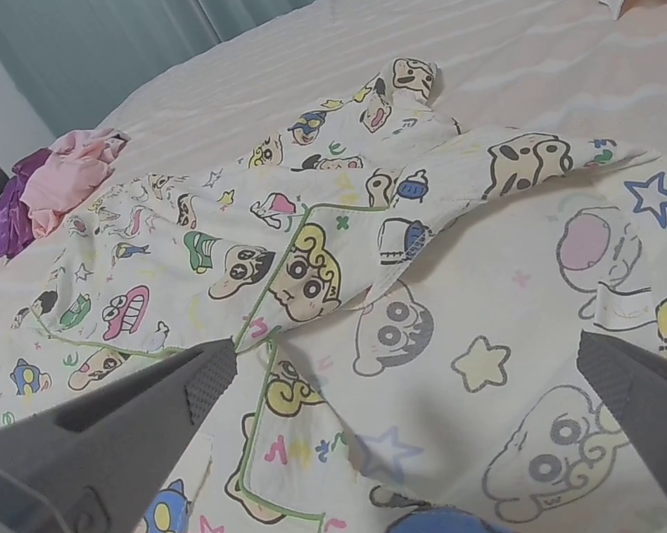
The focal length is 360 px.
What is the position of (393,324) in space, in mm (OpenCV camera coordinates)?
(27, 28, 172)

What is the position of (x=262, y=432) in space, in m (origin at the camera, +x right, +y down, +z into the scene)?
(-0.031, 0.069, 0.153)

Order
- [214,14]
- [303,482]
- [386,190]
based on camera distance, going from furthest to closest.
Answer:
[214,14] > [386,190] > [303,482]

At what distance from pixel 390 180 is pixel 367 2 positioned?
70.0cm

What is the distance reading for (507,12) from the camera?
0.32m

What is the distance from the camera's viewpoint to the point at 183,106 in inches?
27.51

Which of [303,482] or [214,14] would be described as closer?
[303,482]

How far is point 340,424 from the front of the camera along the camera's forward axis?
0.15 meters

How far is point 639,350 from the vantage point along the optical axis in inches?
2.69

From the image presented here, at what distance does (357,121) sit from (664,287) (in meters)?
0.23

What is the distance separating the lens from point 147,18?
56.41 inches

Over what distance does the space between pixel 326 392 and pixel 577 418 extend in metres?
0.11

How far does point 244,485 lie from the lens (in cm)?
14.2

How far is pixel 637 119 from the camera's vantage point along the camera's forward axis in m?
0.16

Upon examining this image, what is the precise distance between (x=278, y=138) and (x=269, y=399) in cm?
22.3

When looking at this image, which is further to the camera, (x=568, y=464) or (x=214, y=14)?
(x=214, y=14)

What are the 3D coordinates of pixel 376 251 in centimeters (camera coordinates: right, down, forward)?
(2.2, -0.7, 18.4)

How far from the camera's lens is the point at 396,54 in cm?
37.0

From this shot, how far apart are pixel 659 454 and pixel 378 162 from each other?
7.93 inches

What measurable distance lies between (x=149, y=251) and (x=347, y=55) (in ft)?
1.17

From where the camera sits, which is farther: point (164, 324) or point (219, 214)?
point (219, 214)

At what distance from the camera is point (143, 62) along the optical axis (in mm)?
1641

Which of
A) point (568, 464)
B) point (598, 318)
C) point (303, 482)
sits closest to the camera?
point (568, 464)
